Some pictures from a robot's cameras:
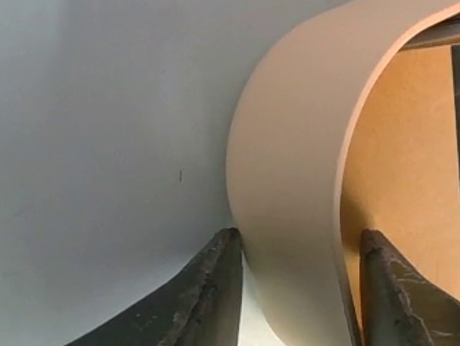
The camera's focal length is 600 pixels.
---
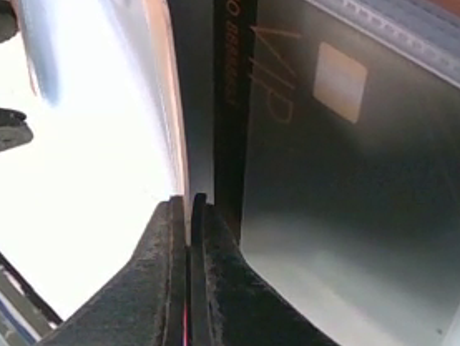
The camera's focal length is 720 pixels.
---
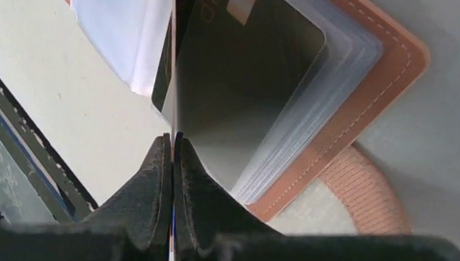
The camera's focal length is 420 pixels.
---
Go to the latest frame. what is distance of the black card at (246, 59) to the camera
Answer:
0.130 m
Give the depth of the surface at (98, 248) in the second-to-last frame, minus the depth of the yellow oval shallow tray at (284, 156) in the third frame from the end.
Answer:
0.139 m
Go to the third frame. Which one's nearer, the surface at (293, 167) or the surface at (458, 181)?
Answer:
The surface at (458, 181)
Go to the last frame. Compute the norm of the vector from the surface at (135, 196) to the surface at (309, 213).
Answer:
0.093 m
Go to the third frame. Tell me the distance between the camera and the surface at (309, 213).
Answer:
0.166 m
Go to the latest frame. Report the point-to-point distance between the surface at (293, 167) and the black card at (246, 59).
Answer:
0.043 m
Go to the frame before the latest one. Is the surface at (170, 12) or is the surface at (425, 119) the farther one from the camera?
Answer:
The surface at (170, 12)
